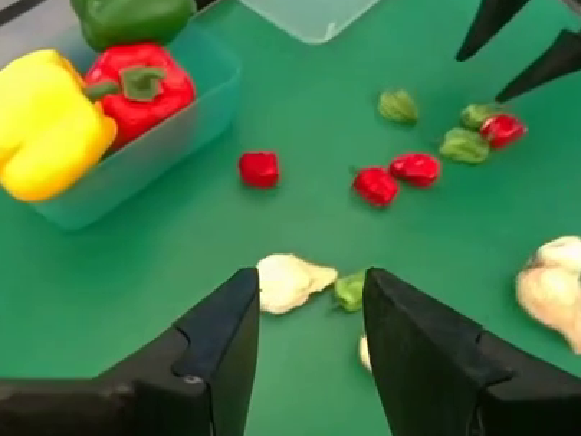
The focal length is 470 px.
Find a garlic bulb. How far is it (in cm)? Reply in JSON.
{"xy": [288, 281], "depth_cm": 31.3}
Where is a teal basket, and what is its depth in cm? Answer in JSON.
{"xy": [176, 130], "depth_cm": 34.5}
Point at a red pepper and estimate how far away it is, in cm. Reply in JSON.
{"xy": [141, 84], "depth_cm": 32.6}
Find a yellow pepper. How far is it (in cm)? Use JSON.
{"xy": [35, 123], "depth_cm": 25.1}
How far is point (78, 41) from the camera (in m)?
0.384
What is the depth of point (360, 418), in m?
0.302
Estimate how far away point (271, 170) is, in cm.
36.5
